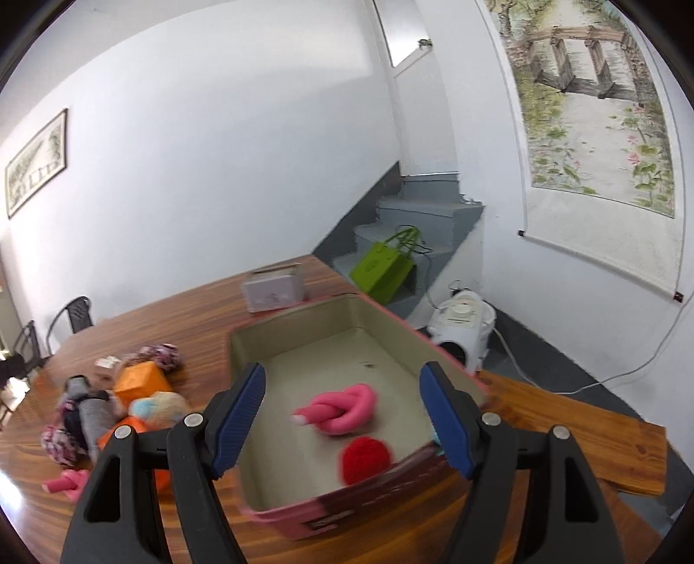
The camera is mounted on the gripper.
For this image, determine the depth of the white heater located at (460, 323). Along the camera's viewing axis, the white heater located at (460, 323) is 494 millimetres out.
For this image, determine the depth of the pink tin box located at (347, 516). Along the camera's viewing axis, the pink tin box located at (347, 516) is 127 millimetres out.
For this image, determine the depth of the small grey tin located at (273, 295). Along the camera's viewing axis, the small grey tin located at (273, 295) is 475 millimetres out.
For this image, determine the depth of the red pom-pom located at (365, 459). Along the camera's viewing axis, the red pom-pom located at (365, 459) is 148 millimetres out.
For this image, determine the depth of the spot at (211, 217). Along the camera's viewing axis, the spot at (211, 217) is 1685 millimetres out.
